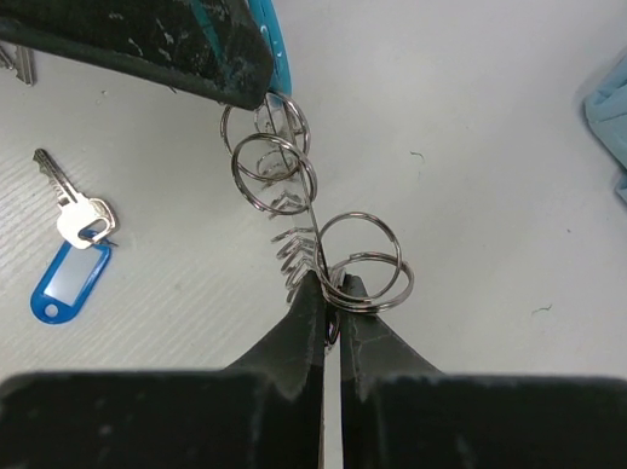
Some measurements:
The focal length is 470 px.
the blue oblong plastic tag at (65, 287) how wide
My estimate is 0.02m.

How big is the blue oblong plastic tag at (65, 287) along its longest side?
About 0.04m.

